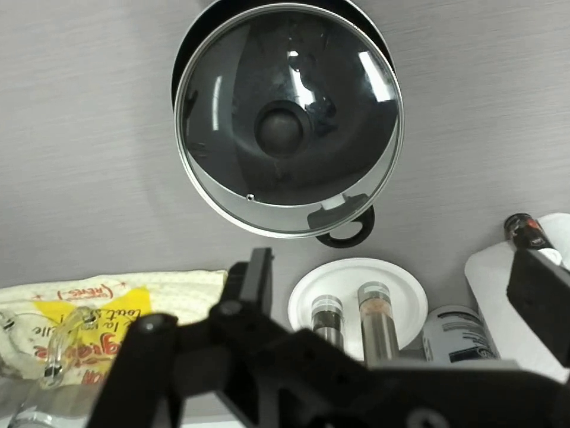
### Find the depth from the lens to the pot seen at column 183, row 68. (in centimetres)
Maybe 45.7 centimetres.

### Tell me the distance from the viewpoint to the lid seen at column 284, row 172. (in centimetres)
Approximately 49.7 centimetres.

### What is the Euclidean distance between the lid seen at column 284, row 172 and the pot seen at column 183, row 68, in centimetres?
15.2 centimetres

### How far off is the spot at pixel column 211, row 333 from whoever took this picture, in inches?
It's about 4.4 inches away.

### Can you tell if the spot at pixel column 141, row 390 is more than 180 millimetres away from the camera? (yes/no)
No

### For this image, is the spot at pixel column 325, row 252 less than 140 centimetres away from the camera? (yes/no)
Yes

